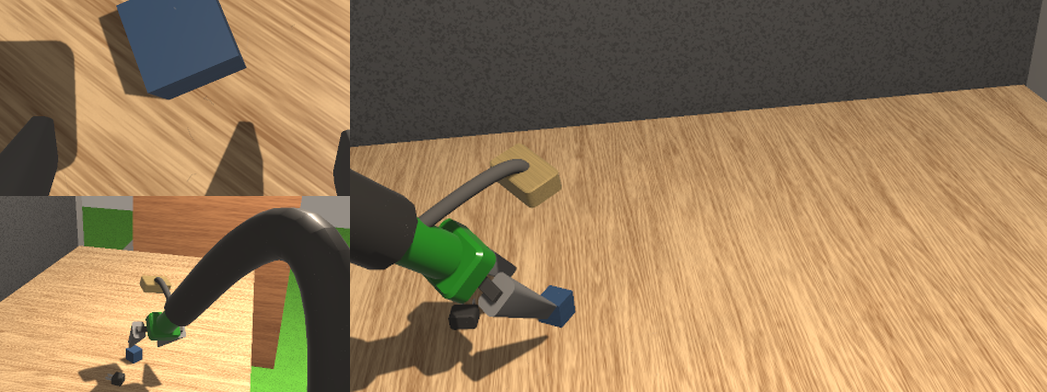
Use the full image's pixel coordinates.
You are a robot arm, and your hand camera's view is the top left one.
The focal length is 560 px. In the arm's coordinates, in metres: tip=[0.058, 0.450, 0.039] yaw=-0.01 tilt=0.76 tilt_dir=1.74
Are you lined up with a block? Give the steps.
Block: at (181, 36)
Spot straight below the gripper: (225, 144)
Error right in the image ≈ -0.011 m
Error up in the image ≈ 0.033 m
Image right, in the arm's axes = (cos(yaw), sin(yaw)) = (cos(-0.01), sin(-0.01)) = (1.000, -0.010)
Image up, in the arm's axes = (-sin(yaw), cos(yaw)) = (0.010, 1.000)
Move = error right · image right + error up · image up = -0.011 · (1.000, -0.010) + 0.033 · (0.010, 1.000) = (-0.011, 0.033) m
Goal = tip + move = (0.058, 0.450) + (-0.011, 0.033) = (0.047, 0.483) m
Distance to move = √((-0.011)² + 0.033²) = 0.035 m
Lined up (within 0.02 m)? 0.035 ≥ 0.02, so no
